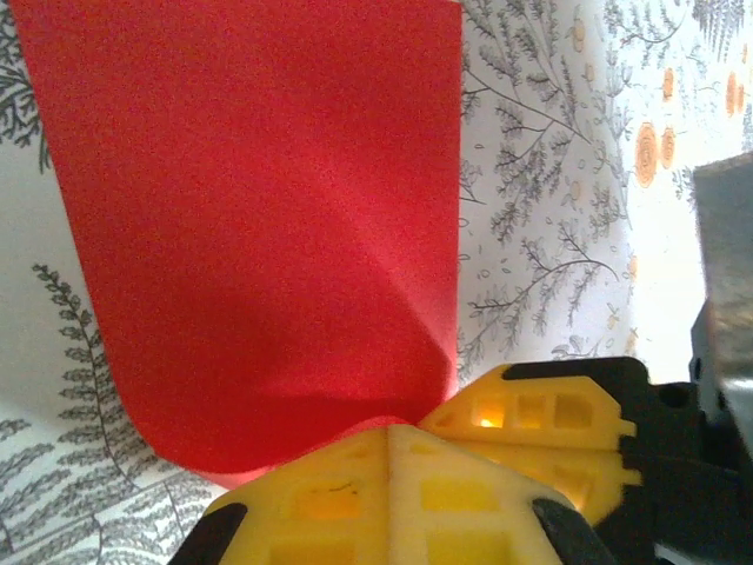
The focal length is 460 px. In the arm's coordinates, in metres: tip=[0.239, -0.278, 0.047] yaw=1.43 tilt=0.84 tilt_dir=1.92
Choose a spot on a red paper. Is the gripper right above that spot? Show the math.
Red paper: pixel (254, 152)
Going straight down, the gripper lands at: (300, 411)
Error right in the image ~ -0.012 m
Error up in the image ~ 0.062 m
Image right, in the arm's axes = (cos(yaw), sin(yaw)) = (cos(1.43), sin(1.43)) = (0.140, 0.990)
Image up, in the arm's axes = (-sin(yaw), cos(yaw)) = (-0.990, 0.140)
Move = error right * image right + error up * image up = -0.012 * (0.140, 0.990) + 0.062 * (-0.990, 0.140) = (-0.063, -0.003) m
New position = tip + move = (0.239, -0.278) + (-0.063, -0.003) = (0.176, -0.281) m
Distance to move = sqrt((-0.063)**2 + (-0.003)**2) = 0.063 m
Lined up (within 0.02 m)? 0.063 >= 0.02, so no
